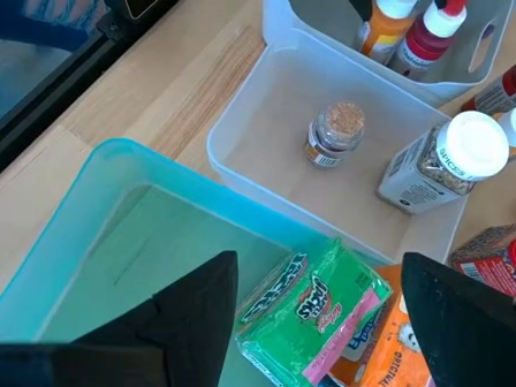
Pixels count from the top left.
Answer: to be horizontally centred in the photo, the orange carton seen at (389, 353) moves left.
To get the green carton seen at (308, 305) to the position of the orange carton seen at (389, 353), move it in camera terms 3.9 centimeters to the right, 2.4 centimeters down and 0.3 centimeters forward.
